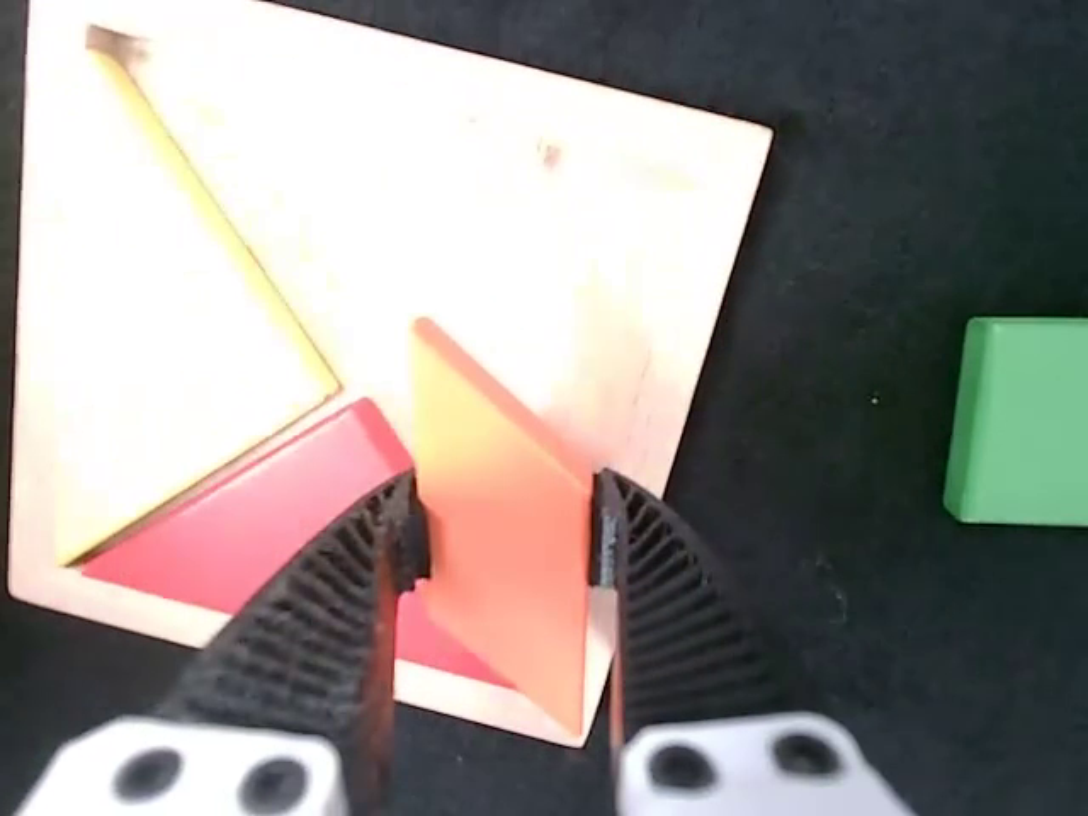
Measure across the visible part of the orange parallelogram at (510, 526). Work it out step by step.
Real span ≈ 2.8 cm
Opposite edges: (428, 528), (590, 525)
Span in the image = sqrt((590 - 428)^2 + (528 - 525)^2) = 162 px
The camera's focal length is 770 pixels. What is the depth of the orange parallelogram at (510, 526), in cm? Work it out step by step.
Distance = focal length * real span / span in the image = 770 * 2.8 / 162 = 13.3 cm
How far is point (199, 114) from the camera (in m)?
0.135
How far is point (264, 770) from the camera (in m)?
0.074
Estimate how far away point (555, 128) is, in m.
0.127
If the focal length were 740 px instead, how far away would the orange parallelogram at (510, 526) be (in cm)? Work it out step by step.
Distance = focal length * real span / span in the image = 740 * 2.8 / 162 = 12.8 cm
